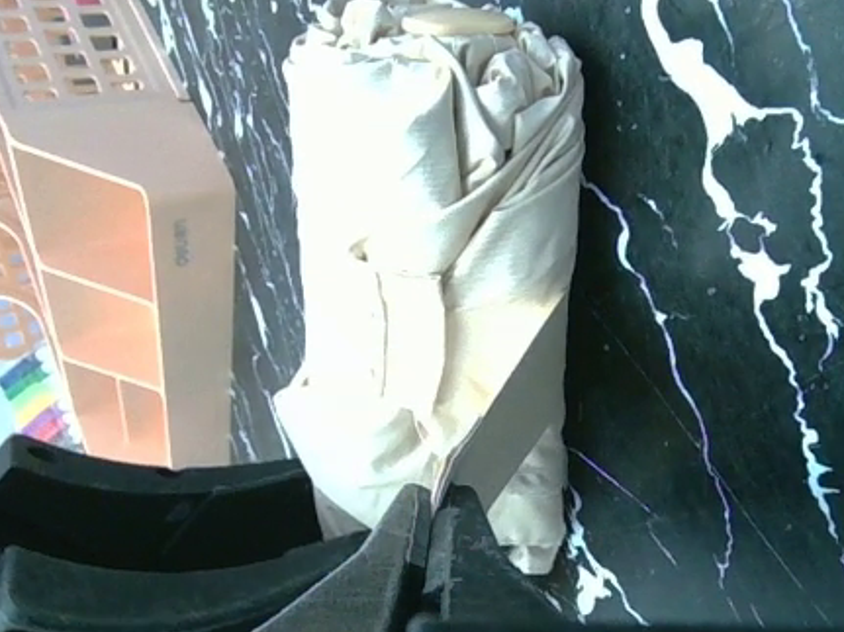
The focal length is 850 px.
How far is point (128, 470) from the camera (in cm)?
22.2
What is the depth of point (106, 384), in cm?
55.4
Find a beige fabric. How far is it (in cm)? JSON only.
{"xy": [433, 120], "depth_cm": 14.8}
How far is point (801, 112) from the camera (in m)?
0.131
